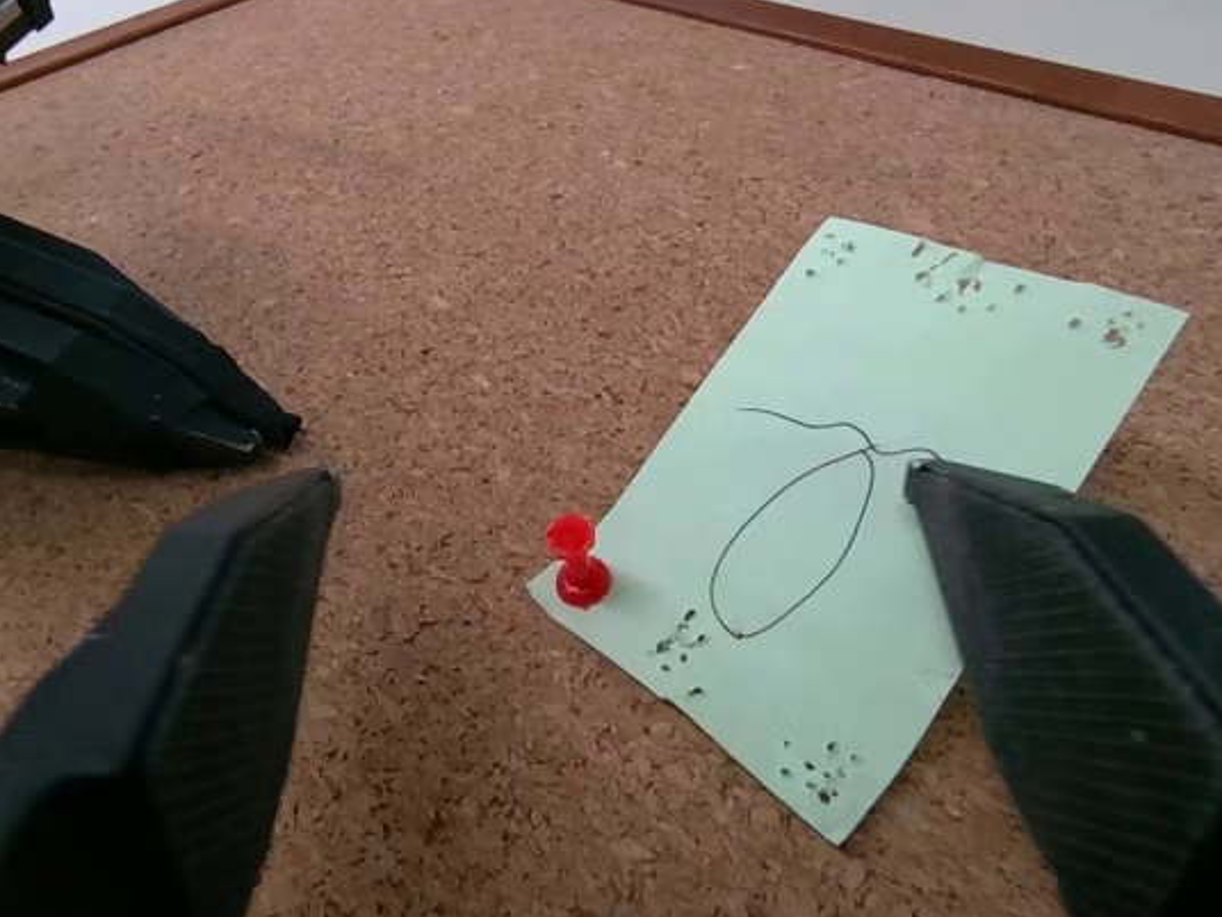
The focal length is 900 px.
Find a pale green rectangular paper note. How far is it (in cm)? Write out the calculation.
Pixel: (954, 354)
Opposite edges: (686, 713), (1040, 277)
Size in the image = √((1040 − 686)² + (713 − 277)²) = 562 px
Real size ≈ 7.4 cm
Depth = focal length × real size / size in the image = 900 × 7.4 / 562 = 11.9 cm
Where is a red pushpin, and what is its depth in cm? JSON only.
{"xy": [584, 578], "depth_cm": 12.1}
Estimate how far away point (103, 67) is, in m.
0.29
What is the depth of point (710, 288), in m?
0.17
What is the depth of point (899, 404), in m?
0.12
